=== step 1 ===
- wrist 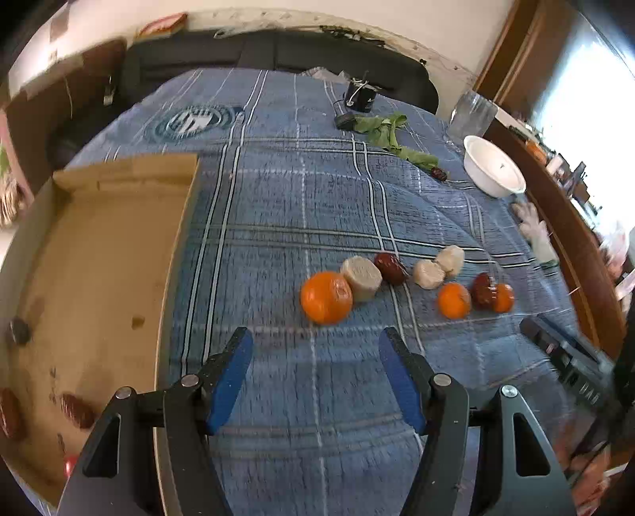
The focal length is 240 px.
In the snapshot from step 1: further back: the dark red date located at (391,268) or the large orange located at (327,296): The dark red date
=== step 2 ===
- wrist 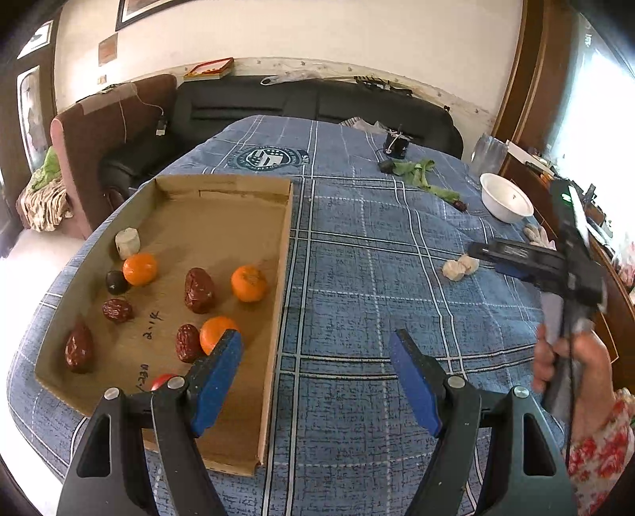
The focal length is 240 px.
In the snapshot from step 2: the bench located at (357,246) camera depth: 284 millimeters
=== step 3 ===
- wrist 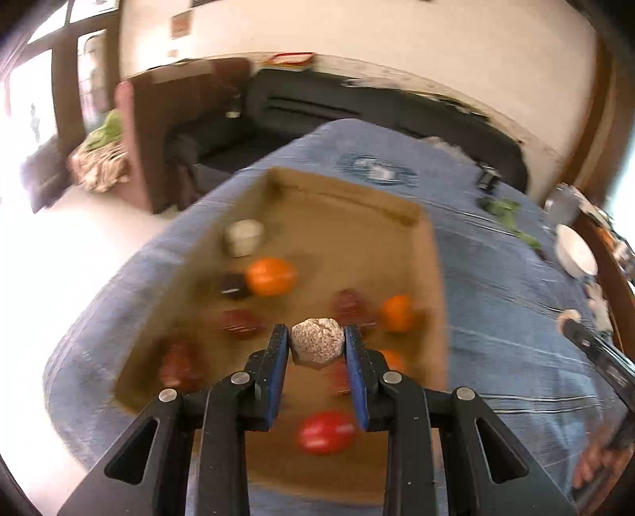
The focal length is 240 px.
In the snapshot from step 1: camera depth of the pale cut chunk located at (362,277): 170 millimeters
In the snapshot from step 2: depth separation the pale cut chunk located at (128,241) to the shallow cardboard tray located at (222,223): 68 millimeters
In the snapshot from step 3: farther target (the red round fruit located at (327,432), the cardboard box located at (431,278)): The cardboard box
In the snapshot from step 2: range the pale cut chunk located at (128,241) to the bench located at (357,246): 262 millimeters
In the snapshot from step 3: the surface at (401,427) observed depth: 51 millimeters
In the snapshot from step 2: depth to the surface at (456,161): 599 millimeters
